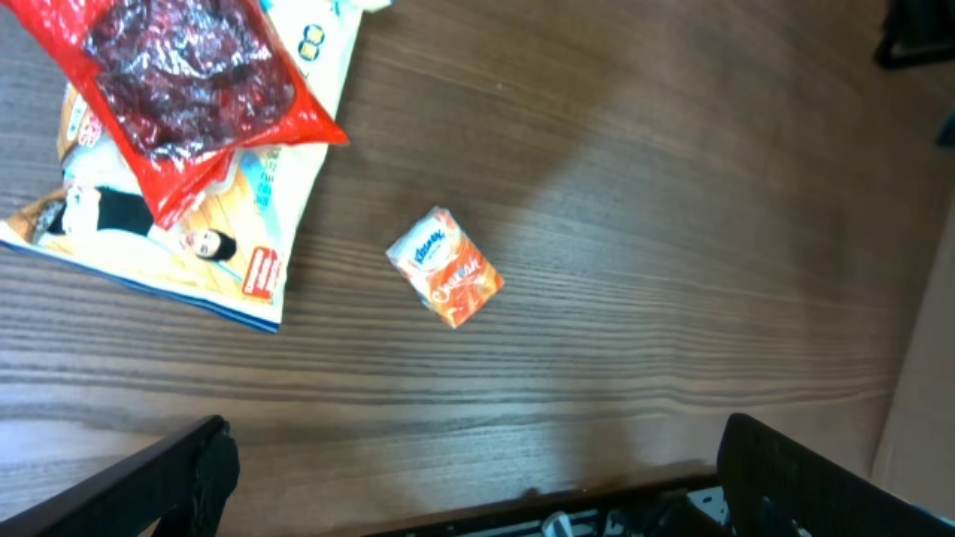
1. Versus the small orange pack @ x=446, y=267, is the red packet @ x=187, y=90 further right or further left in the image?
left
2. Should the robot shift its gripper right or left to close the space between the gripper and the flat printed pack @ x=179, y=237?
left
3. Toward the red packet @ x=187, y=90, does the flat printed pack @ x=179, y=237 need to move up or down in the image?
up
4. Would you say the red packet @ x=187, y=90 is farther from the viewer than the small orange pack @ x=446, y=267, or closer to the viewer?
closer
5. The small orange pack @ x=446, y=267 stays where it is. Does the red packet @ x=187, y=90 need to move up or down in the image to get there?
down
